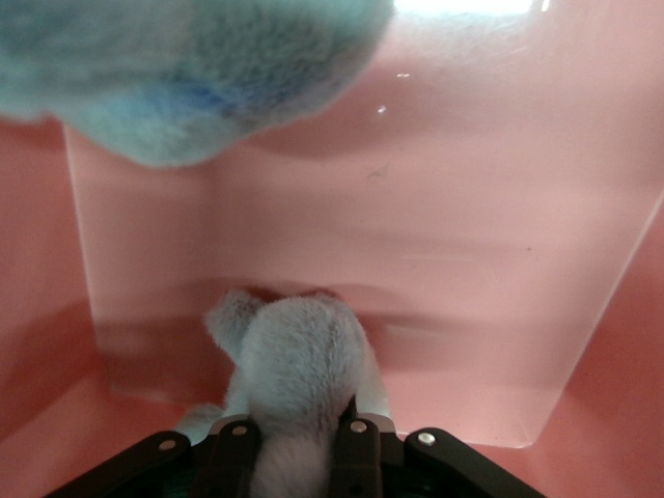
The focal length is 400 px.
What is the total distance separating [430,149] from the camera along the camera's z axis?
5.44 inches

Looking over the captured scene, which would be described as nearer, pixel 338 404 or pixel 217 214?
pixel 338 404

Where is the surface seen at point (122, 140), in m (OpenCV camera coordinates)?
(-0.058, -0.030, 0.110)

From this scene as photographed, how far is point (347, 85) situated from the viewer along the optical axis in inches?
4.63

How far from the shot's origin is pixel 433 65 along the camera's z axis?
126 mm

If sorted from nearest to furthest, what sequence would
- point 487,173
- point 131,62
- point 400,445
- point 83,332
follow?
point 131,62
point 400,445
point 487,173
point 83,332

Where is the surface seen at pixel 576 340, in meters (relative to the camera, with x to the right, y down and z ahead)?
(0.103, 0.039, 0.170)

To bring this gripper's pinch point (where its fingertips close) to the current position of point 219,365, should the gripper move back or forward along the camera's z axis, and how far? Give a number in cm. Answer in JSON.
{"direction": "forward", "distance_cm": 2.4}

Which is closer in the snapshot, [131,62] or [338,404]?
[131,62]

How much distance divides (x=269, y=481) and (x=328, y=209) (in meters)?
0.090

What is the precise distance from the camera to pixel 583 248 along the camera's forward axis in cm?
15.1

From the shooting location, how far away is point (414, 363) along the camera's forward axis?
181 millimetres

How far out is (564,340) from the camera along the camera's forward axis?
0.560ft

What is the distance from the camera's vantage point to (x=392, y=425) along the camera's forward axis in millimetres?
124

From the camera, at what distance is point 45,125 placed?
136 millimetres

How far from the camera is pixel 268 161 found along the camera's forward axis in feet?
0.469

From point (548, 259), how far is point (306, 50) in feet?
0.385

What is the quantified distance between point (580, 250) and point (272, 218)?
11.8 centimetres

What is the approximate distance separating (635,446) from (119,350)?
21.6 cm

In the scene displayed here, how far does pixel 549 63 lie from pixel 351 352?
0.112m

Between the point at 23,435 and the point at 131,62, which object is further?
the point at 23,435

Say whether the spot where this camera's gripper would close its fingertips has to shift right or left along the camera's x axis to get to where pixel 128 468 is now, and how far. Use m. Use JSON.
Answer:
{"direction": "left", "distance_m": 0.041}

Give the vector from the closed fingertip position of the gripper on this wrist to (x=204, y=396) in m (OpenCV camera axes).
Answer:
(-0.053, 0.013, 0.034)

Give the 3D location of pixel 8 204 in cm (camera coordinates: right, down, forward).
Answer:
(-10.7, -1.5, 13.0)

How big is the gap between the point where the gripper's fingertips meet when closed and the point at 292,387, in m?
0.045

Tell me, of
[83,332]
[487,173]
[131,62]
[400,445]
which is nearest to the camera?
[131,62]

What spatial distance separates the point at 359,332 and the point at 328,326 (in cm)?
1.5
